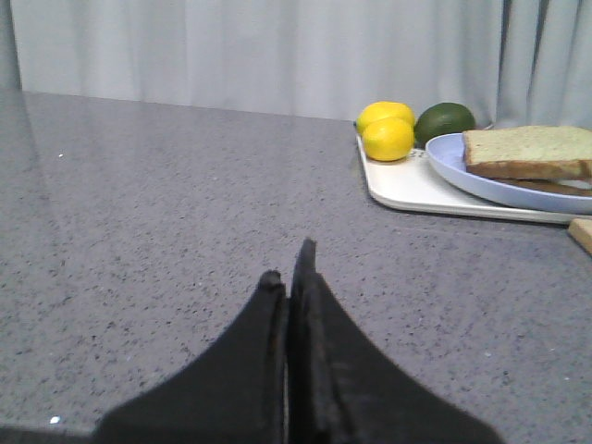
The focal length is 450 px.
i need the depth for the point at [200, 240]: 0.380 metres.
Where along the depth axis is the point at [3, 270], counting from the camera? 0.323 metres.
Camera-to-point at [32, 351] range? 0.257 metres.
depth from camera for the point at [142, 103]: 0.788 metres.
